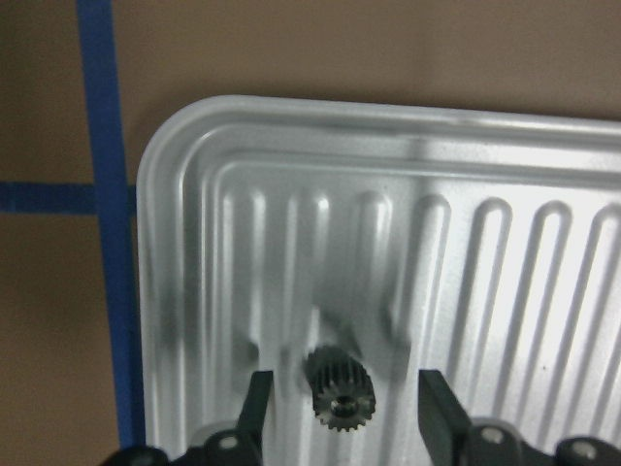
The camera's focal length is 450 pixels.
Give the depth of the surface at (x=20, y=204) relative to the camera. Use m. about 0.145 metres
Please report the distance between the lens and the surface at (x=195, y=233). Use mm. about 146 millimetres
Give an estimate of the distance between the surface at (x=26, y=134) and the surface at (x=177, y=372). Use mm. about 92 millimetres
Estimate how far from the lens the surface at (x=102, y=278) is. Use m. about 0.153 metres
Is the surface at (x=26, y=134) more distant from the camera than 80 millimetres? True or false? true
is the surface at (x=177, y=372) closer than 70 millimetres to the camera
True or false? false
